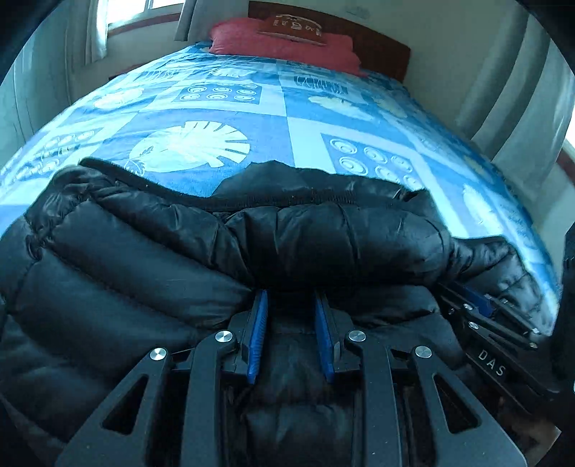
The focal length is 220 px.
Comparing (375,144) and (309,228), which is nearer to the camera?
(309,228)

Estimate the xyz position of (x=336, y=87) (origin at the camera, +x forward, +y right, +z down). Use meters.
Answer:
(0.528, 0.139, -0.452)

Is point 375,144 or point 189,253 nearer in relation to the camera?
point 189,253

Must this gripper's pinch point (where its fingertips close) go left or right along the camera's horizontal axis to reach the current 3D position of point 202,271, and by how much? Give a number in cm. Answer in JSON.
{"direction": "left", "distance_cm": 4.2}

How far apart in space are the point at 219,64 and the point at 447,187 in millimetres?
750

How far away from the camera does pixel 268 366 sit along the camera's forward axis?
0.086 metres

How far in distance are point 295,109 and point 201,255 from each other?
32.6 cm

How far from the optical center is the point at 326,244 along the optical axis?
0.343ft

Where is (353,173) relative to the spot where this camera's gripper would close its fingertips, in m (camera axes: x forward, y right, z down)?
(0.106, 0.073, -0.111)

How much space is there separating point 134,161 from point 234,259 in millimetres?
172

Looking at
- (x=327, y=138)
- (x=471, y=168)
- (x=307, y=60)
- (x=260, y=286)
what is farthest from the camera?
(x=307, y=60)

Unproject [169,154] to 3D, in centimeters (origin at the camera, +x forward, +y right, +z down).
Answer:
(19.0, -12.3, -8.8)

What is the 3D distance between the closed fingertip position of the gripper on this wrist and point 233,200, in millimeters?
68

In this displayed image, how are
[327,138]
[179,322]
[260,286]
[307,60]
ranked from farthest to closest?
[307,60]
[327,138]
[260,286]
[179,322]

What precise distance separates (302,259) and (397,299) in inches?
2.30

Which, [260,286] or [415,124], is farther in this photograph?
[415,124]

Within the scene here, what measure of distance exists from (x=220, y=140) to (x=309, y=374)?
0.237 metres

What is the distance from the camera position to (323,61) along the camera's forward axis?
80.0 cm

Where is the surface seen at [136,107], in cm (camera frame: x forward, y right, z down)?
(26.2, -26.8, -23.3)

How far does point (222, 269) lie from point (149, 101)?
38.9 centimetres

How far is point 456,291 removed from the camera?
120mm

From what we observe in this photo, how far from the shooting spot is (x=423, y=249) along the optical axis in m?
0.109

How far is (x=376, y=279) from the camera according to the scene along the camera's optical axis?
0.110 metres

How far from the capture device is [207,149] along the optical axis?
20.7 cm

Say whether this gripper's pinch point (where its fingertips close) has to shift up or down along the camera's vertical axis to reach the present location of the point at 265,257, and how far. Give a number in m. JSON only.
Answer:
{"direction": "up", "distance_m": 0.026}

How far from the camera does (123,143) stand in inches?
7.46

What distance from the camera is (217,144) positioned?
0.218m
